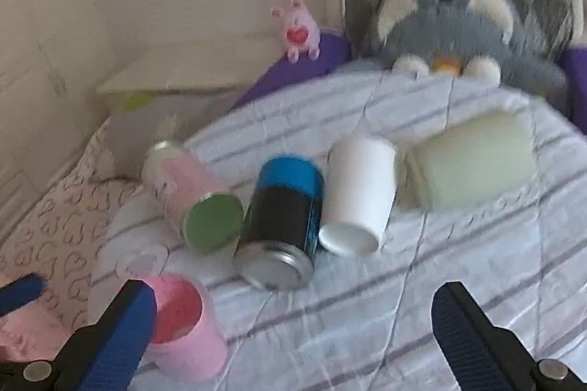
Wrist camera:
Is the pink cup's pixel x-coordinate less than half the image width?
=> Yes
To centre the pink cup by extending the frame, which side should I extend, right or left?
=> Left
